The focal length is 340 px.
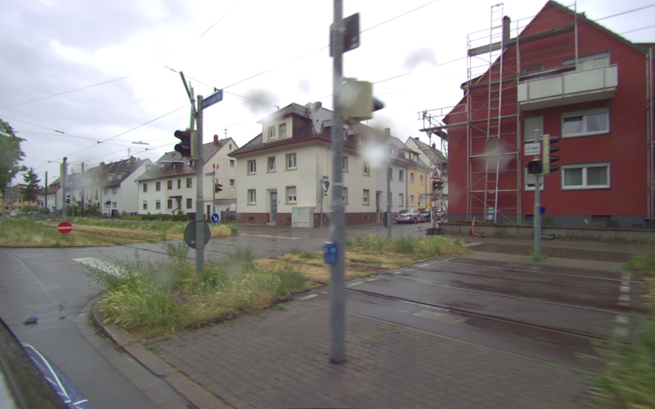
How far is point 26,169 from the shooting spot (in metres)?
22.5

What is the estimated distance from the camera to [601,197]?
17.1 m

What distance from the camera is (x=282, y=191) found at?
29.3 metres

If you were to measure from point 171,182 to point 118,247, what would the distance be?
38.4 metres

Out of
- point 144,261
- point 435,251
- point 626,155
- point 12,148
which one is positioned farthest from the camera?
point 12,148

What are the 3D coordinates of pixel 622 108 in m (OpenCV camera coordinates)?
(14.66, -4.51, 16.66)

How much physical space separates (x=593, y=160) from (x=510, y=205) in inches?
169

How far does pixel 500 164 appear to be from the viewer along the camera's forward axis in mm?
19817

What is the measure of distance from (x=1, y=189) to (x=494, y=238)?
2905cm

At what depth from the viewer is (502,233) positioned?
57.9 ft

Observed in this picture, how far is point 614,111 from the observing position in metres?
16.8

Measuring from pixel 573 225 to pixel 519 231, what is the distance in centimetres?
324

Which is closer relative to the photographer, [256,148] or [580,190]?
[580,190]

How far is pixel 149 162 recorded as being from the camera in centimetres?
6742

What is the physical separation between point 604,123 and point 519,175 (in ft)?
14.7

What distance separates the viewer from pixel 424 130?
70.7 ft

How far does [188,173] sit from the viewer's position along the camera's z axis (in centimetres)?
4640

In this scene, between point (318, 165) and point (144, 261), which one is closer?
point (144, 261)

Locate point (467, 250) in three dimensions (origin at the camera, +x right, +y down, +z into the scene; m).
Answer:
(4.91, 1.54, 11.48)

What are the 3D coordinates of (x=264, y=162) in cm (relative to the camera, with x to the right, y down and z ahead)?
(-523, -367, 3097)

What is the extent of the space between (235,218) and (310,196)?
11334 millimetres

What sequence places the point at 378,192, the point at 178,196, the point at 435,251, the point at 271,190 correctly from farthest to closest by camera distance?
1. the point at 178,196
2. the point at 378,192
3. the point at 271,190
4. the point at 435,251
